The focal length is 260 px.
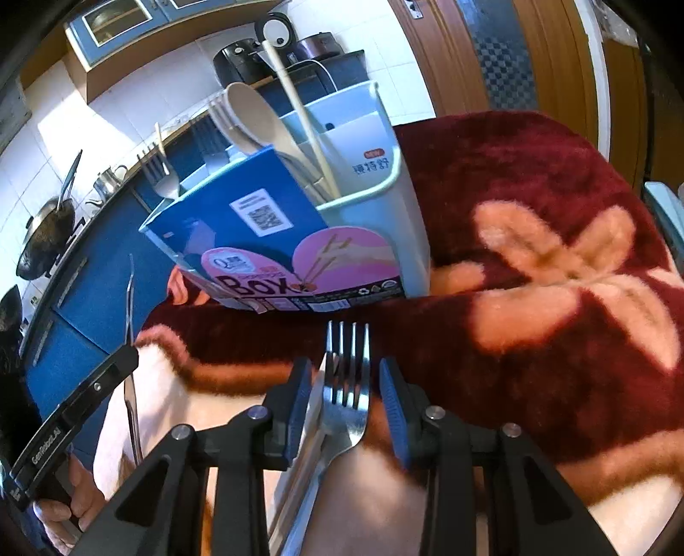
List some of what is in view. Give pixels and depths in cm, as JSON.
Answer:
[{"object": "carton", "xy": [273, 252], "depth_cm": 12.6}, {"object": "spatula", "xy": [130, 308], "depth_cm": 14.3}]

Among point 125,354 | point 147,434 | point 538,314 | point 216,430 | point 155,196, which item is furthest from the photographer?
point 155,196

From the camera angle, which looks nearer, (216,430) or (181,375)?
(216,430)

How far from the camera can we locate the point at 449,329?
4.88 inches

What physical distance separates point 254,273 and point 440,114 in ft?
4.517

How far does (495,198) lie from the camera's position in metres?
0.164

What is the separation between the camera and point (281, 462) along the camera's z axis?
66 mm

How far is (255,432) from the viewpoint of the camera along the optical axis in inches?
2.77

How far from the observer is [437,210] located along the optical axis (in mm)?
185

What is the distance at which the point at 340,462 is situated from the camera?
105 millimetres

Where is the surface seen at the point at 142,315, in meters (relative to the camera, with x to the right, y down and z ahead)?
(-0.553, 0.052, 0.571)

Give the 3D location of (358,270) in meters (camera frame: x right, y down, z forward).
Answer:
(0.008, -0.013, 0.134)

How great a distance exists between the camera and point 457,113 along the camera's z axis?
0.966m

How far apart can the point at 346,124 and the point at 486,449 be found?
162mm

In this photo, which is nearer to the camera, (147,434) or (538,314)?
(538,314)

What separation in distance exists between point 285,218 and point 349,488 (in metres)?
0.123

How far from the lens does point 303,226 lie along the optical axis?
4.32 inches

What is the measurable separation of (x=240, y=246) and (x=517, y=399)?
0.491ft
